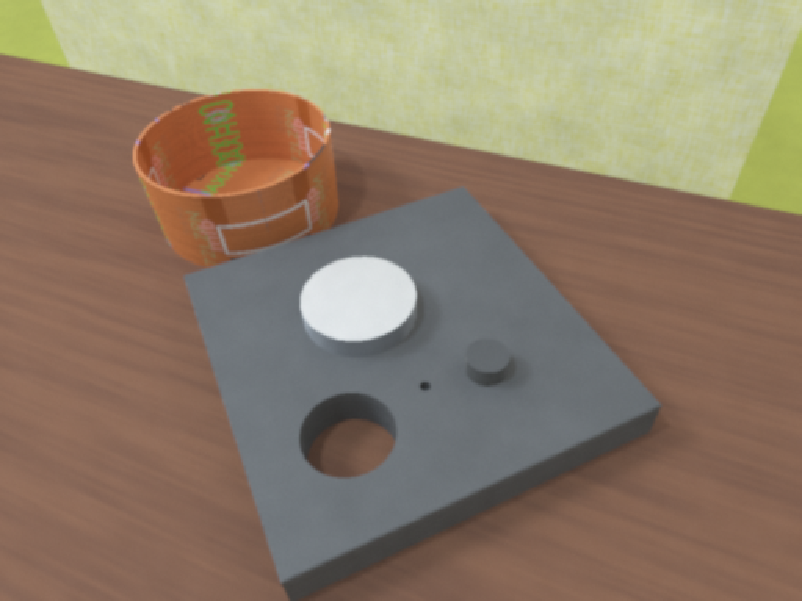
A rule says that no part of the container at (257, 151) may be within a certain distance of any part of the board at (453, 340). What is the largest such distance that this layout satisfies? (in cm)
0.8
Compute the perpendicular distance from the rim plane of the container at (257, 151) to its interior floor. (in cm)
4.3
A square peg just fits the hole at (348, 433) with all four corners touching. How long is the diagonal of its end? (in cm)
3.5
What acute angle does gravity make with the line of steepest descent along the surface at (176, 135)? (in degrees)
1
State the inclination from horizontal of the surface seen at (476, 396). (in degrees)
0
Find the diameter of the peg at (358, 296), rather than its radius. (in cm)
4.6
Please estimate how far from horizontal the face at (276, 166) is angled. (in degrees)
2
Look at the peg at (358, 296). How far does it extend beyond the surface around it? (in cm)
1.0
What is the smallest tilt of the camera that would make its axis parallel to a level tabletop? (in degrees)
47
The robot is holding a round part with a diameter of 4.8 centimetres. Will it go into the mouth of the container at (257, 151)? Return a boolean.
true
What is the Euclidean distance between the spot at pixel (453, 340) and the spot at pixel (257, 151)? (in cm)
18.7
